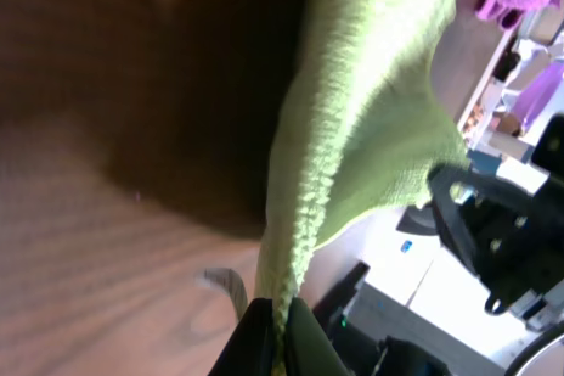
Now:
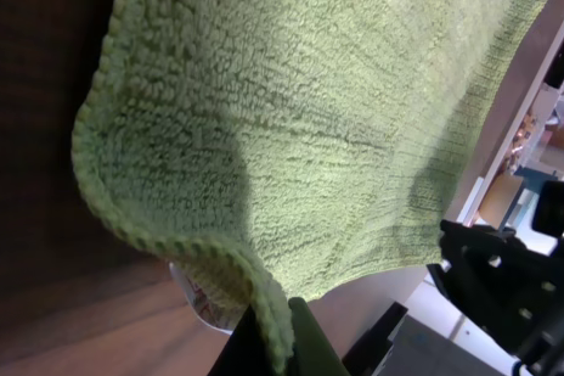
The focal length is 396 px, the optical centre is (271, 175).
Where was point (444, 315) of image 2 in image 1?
[399, 284]
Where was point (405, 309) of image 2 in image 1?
[368, 267]
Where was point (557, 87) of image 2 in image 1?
[503, 80]
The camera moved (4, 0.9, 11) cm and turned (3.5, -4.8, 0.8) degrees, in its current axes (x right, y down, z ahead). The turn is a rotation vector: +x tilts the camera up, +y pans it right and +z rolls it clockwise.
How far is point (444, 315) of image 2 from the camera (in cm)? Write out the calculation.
Same point in image 1: (399, 284)
Lens distortion: small
Without the rotation = (399, 284) rotated by (-3.5, 4.8, -0.8) degrees = (441, 312)
Disparity in x = 441 - 444 = -3 px, too small to triangulate
Depth: about 321.2 cm
